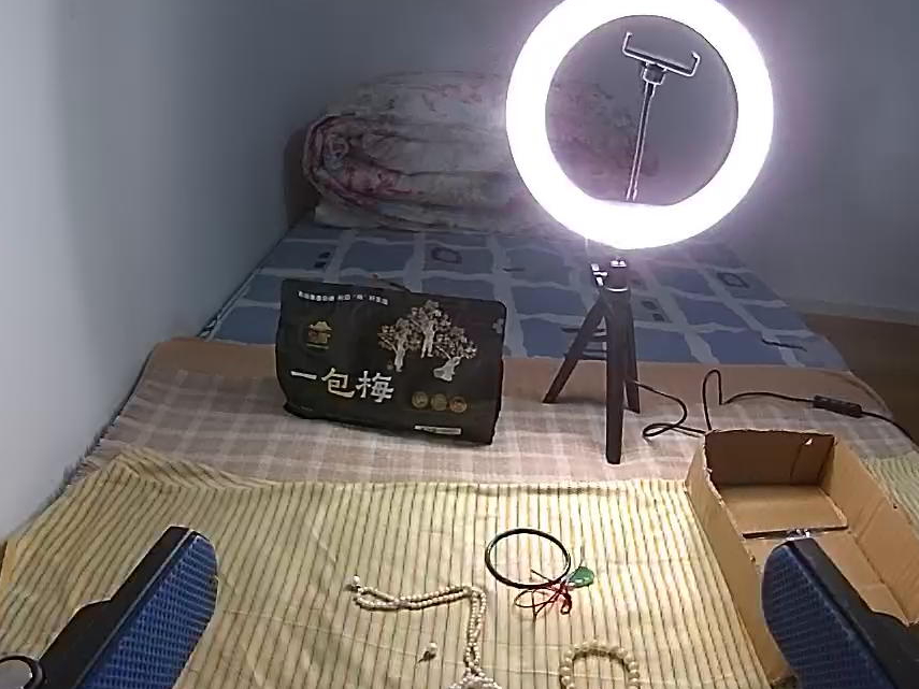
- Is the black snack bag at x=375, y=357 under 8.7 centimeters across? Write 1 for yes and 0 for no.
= 0
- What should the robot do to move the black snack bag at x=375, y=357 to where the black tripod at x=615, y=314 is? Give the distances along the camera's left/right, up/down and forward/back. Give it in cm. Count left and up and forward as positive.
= [-24.3, 4.4, -0.1]
